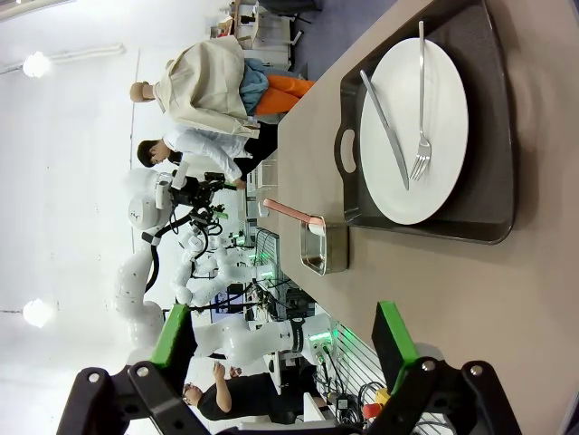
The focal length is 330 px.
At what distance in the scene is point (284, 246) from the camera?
124.1 centimetres

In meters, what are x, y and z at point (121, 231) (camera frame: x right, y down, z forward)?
(-1.932, 0.105, 3.408)

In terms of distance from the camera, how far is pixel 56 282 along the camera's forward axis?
10.446ft

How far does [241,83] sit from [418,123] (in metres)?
1.81

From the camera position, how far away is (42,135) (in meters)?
3.02

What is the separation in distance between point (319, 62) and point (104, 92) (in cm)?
253.8

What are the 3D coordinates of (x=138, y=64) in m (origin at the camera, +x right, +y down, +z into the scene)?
(-1.808, -1.876, 3.301)

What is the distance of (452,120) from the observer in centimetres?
33.4

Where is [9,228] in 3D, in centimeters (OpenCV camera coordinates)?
(-344.2, 7.9, 294.0)

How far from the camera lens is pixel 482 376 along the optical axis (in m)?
0.08

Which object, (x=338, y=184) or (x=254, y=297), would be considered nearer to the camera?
(x=338, y=184)

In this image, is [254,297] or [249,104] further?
[254,297]

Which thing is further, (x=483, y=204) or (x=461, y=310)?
(x=461, y=310)

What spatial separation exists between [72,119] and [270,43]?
8.665 feet

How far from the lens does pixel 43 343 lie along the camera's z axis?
122.74 inches

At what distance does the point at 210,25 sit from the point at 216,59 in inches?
87.27

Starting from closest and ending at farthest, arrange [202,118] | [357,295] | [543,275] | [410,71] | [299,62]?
[543,275], [410,71], [357,295], [202,118], [299,62]

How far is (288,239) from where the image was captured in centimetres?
117.6

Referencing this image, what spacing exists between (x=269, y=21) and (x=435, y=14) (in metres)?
4.20

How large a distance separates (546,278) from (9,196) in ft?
14.96

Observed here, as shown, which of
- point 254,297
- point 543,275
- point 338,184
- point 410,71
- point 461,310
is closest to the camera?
point 543,275

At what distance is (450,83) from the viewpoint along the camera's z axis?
1.071 feet

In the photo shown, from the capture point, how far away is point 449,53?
0.34m
